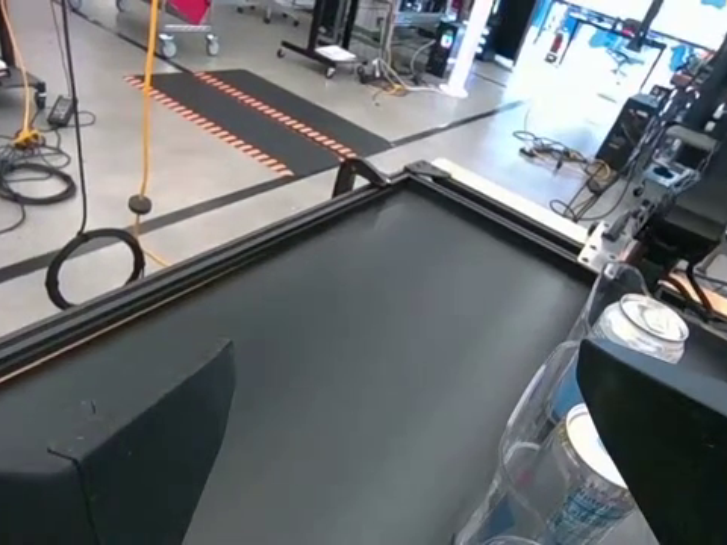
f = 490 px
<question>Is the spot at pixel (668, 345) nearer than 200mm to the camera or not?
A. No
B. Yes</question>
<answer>A</answer>
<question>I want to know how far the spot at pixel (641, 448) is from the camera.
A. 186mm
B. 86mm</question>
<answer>B</answer>
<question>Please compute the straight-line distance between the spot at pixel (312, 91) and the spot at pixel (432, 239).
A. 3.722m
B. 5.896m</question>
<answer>A</answer>
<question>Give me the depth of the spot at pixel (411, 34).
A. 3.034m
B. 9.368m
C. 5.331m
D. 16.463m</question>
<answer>C</answer>
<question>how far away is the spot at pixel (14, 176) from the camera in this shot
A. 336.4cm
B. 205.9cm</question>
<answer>B</answer>
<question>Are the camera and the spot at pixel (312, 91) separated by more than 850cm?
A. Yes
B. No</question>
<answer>B</answer>
